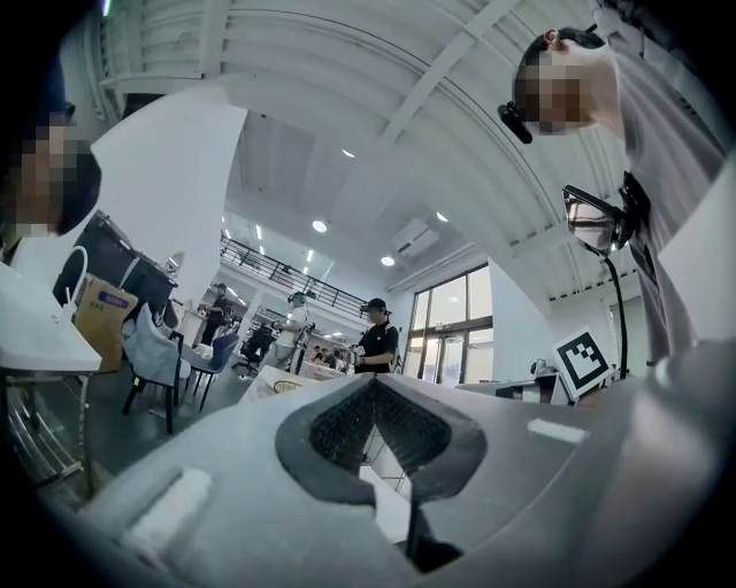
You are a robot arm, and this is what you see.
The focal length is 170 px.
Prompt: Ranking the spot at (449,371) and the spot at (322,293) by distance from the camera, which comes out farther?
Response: spot at (322,293)

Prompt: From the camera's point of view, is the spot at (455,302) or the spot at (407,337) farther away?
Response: spot at (407,337)

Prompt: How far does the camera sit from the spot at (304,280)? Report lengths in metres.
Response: 6.50

